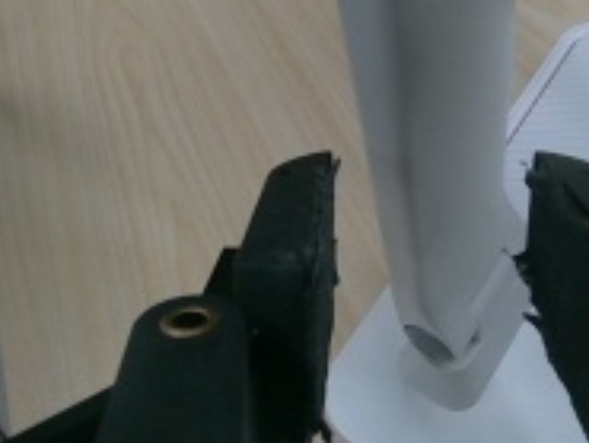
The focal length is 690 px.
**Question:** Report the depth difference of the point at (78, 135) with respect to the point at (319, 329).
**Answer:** 209 millimeters.

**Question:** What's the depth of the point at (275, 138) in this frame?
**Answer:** 262 millimeters.

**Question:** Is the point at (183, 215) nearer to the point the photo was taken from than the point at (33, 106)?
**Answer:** Yep.

